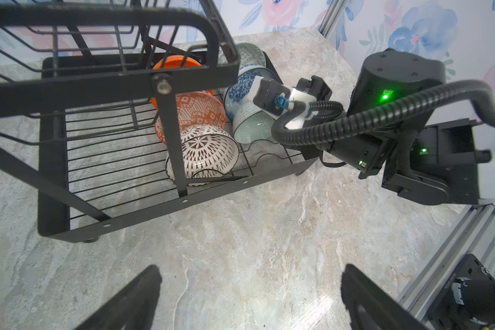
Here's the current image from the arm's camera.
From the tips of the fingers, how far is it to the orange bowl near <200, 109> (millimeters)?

305 mm

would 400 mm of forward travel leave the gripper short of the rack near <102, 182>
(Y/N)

N

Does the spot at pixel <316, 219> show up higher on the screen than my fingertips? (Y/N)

Y

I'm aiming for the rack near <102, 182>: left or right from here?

Left

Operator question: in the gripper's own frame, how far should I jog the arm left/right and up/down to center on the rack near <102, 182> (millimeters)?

Left: 241 mm and down: 72 mm

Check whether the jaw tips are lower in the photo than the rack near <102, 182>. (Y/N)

Y

